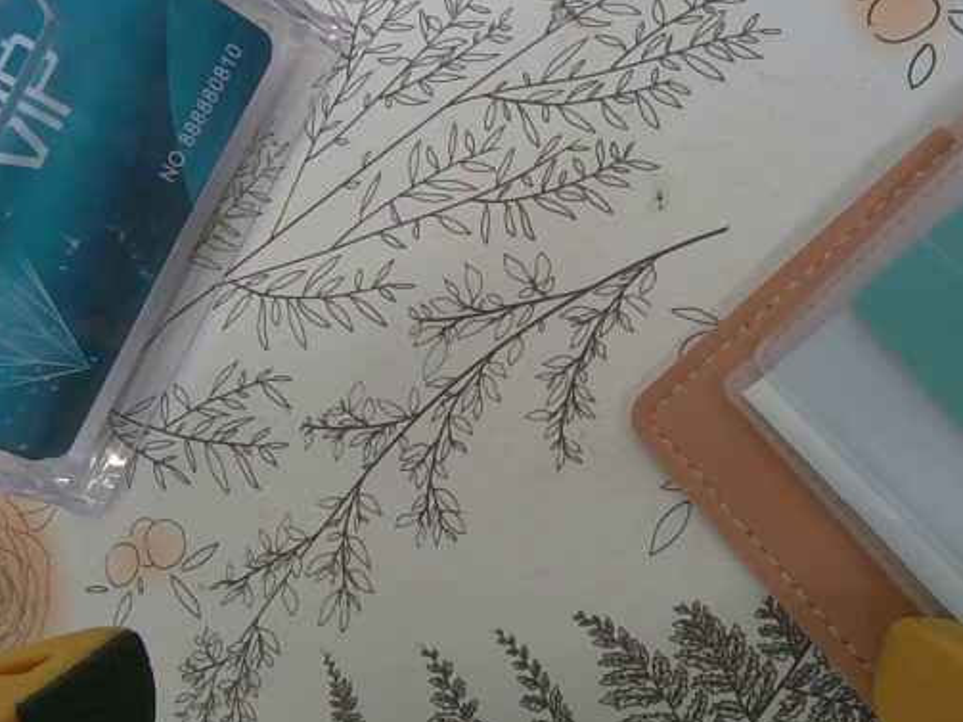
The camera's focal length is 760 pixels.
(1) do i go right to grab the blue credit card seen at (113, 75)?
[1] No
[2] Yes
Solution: [1]
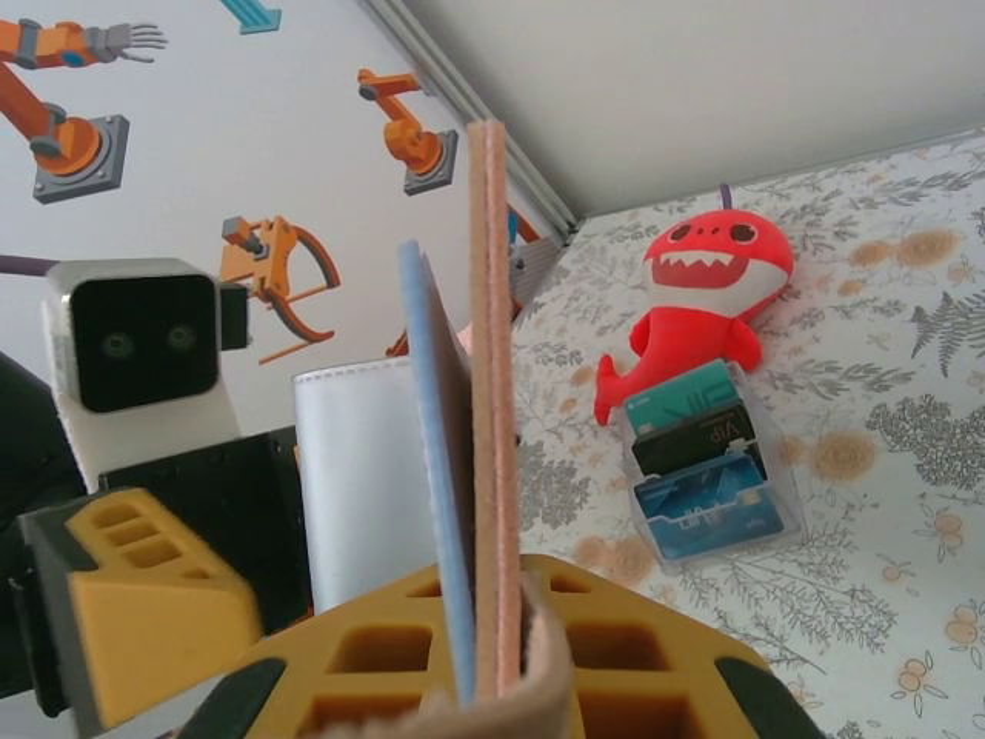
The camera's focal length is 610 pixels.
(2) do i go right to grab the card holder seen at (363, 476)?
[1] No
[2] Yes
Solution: [1]
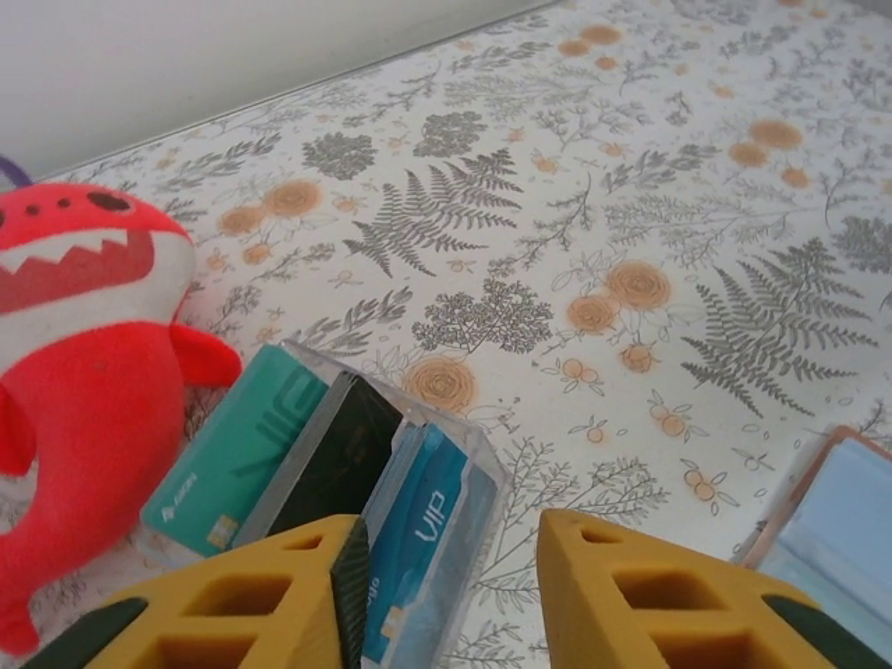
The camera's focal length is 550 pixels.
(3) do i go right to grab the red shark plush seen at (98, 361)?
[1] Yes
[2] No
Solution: [2]
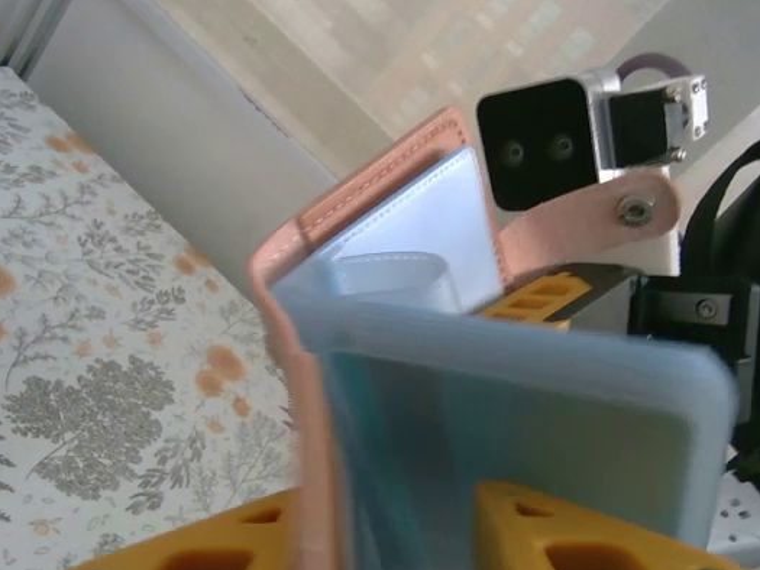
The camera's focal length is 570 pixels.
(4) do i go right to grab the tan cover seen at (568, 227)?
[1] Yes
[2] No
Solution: [1]
